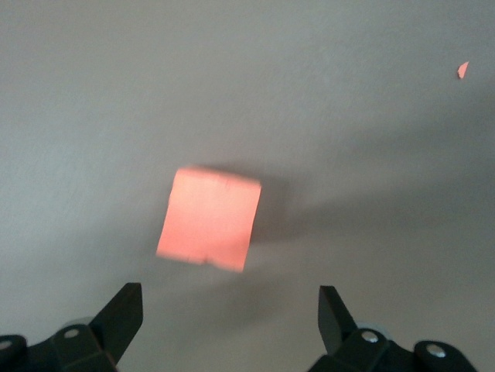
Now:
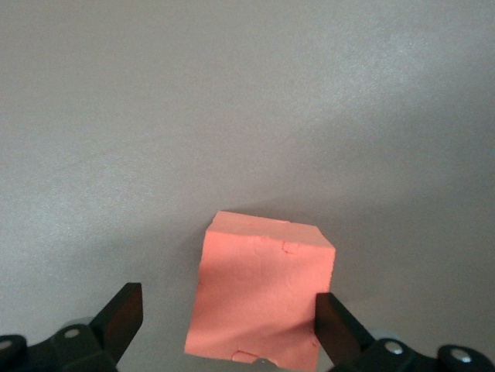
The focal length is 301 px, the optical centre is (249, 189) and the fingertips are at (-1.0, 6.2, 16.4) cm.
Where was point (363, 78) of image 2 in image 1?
[298, 76]
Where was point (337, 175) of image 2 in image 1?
[276, 144]
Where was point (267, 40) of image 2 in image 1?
[230, 41]
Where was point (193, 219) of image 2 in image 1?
[167, 171]
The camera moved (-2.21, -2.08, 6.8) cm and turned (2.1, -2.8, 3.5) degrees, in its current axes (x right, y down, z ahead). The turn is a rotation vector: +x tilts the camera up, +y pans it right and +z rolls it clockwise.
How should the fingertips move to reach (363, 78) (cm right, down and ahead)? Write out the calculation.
Same point in image 1: (298, 76)
Lens distortion: small
Without the rotation = (298, 76) rotated by (-2.1, 2.8, -3.5) degrees = (306, 84)
Disparity in x = 306 - 363 = -57 px
Pixels from centre = 306 - 249 = 57 px
Depth = (focal length * move right - pixels from centre * move ahead) / disparity = (301 * (-2.21) - 57 * 6.8) / (-57) = (-665.21 - 387.6) / (-57) = -1052.81 / (-57) = 18.5 cm
Right of the camera = (x - centre x) * depth / focal length = (363 - 249) * 18.5 / 301 = 7.0 cm
Down from the camera = (y - centre y) * depth / focal length = (78 - 189) * 18.5 / 301 = -6.8 cm
From the fingertips = (right, down, depth) - fingertips = (7.0, -6.8, 18.5) - (-1.0, 6.2, 16.4) = (8.0, -13.0, 2.1) cm
Between the fingers? no
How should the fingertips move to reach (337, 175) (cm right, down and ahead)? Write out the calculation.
Same point in image 1: (276, 144)
Lens distortion: small
Without the rotation = (276, 144) rotated by (-2.1, 2.8, -3.5) degrees = (288, 153)
Disparity in x = 288 - 337 = -49 px
Pixels from centre = 288 - 249 = 39 px
Depth = (focal length * move right - pixels from centre * move ahead) / disparity = (301 * (-2.21) - 39 * 6.8) / (-49) = (-665.21 - 265.2) / (-49) = -930.41 / (-49) = 19.0 cm
Right of the camera = (x - centre x) * depth / focal length = (337 - 249) * 19.0 / 301 = 5.6 cm
Down from the camera = (y - centre y) * depth / focal length = (175 - 189) * 19.0 / 301 = -0.9 cm
From the fingertips = (right, down, depth) - fingertips = (5.6, -0.9, 19.0) - (-1.0, 6.2, 16.4) = (6.6, -7.1, 2.6) cm
Between the fingers? no
